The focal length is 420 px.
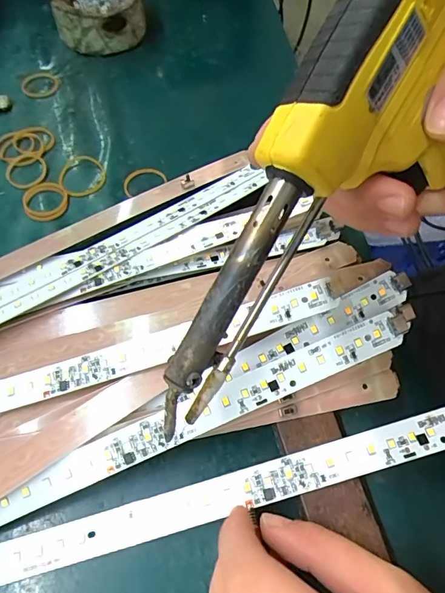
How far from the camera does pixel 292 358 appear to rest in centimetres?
20.1

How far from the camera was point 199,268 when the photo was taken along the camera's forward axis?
24.9 centimetres

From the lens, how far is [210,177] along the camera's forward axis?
0.977 feet

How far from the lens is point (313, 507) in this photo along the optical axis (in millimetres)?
188

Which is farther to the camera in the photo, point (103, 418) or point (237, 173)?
point (237, 173)

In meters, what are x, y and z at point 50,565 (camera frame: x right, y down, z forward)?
(-0.078, 0.121, 0.188)

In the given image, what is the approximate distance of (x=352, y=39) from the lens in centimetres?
13.4

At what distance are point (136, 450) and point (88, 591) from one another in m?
0.064

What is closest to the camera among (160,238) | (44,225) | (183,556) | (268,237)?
(268,237)

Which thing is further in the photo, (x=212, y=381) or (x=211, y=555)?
(x=211, y=555)

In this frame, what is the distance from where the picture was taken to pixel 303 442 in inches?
7.98

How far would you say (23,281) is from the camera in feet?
0.828

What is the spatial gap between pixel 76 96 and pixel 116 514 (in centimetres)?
33.4

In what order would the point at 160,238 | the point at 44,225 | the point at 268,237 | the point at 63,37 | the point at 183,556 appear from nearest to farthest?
the point at 268,237, the point at 183,556, the point at 160,238, the point at 44,225, the point at 63,37

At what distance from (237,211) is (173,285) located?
67mm

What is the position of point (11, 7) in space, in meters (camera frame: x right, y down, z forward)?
(-0.228, -0.313, 0.452)

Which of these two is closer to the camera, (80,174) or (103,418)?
(103,418)

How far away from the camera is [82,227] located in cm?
27.8

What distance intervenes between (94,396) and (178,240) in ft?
0.340

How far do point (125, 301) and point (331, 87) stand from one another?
15.7cm

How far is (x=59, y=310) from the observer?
0.788 feet

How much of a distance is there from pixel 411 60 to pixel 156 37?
33.0 cm

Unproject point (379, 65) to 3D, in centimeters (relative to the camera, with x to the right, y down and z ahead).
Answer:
(5.2, -7.6, 13.8)
